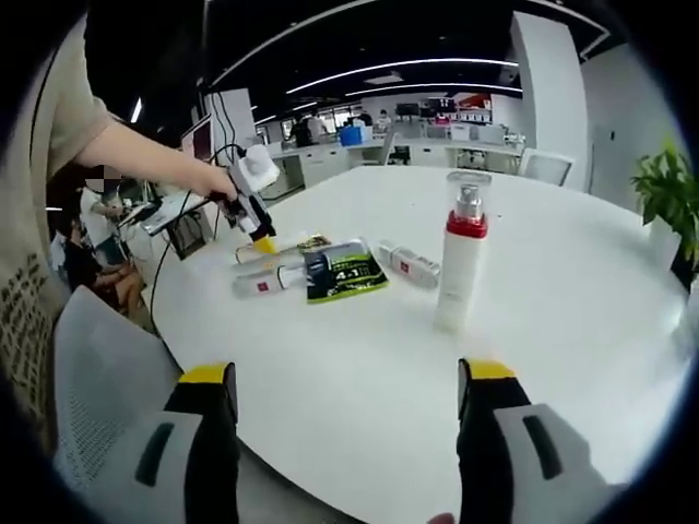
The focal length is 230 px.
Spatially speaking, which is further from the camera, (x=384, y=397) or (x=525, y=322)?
(x=525, y=322)

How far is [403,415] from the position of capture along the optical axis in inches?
6.56

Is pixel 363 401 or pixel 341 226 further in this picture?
pixel 341 226

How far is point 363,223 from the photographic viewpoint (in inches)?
20.60

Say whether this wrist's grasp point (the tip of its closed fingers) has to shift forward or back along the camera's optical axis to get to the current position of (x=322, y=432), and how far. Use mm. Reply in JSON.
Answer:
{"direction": "forward", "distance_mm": 34}

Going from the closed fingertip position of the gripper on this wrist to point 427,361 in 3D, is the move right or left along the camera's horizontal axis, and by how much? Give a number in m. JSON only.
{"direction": "right", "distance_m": 0.071}

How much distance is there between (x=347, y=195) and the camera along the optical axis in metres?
0.728

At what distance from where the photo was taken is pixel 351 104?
511.8 cm

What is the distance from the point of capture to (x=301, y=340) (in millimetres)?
262

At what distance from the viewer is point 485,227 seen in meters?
0.167

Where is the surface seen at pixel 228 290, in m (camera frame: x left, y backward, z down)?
(0.212, -0.372, 0.051)

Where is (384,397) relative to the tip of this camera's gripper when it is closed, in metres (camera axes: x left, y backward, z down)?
(-0.024, -0.058, 0.071)

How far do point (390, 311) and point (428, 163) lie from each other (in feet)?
7.539

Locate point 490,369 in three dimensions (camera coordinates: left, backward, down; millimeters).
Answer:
(-67, -84, 50)

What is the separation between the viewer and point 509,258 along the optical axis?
0.326 metres

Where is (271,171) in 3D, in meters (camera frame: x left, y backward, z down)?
(0.128, -0.353, -0.153)

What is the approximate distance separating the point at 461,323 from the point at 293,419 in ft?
0.666

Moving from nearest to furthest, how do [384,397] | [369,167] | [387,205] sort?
1. [384,397]
2. [387,205]
3. [369,167]

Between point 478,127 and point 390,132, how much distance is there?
1.286 m

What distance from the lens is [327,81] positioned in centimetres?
438.2

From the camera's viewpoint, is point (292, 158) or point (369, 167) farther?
point (292, 158)

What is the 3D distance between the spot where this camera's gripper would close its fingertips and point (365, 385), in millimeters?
97

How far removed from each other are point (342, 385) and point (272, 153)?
3933 millimetres

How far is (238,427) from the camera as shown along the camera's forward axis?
0.542ft

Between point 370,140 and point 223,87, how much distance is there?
349.5 cm

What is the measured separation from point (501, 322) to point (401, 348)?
13.1cm

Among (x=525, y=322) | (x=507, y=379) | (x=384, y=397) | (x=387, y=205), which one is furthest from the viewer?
(x=387, y=205)
